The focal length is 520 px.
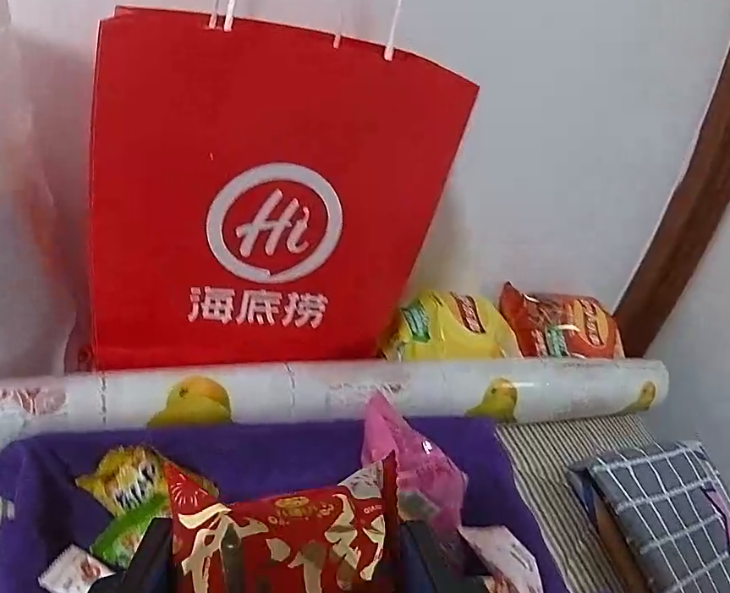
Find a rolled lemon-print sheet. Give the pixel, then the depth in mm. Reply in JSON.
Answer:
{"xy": [211, 398], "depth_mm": 311}

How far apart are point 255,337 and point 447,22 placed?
312 mm

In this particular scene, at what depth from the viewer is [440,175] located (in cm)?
34.1

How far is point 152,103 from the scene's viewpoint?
245 millimetres

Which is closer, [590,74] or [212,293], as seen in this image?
[212,293]

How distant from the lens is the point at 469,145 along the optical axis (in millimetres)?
485

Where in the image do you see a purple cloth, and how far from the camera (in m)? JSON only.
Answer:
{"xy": [262, 453], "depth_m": 0.332}

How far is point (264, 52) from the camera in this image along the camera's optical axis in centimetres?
25.3

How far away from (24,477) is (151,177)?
0.188 meters

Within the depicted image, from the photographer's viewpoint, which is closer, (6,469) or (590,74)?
(6,469)

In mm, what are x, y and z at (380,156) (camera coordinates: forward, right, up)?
(316, 11, 87)

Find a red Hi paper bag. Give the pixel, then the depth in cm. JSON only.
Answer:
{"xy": [262, 201], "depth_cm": 30.5}

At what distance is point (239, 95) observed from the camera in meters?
0.262

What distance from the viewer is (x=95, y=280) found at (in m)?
0.295

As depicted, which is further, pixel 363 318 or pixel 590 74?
pixel 590 74

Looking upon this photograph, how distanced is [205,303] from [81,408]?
4.24 inches

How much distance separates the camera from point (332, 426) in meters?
0.355

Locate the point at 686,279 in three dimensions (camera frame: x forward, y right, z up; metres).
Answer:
(0.653, 0.468, 0.047)

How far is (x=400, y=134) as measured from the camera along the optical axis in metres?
0.311

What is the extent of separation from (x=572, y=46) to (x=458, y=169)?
185 mm
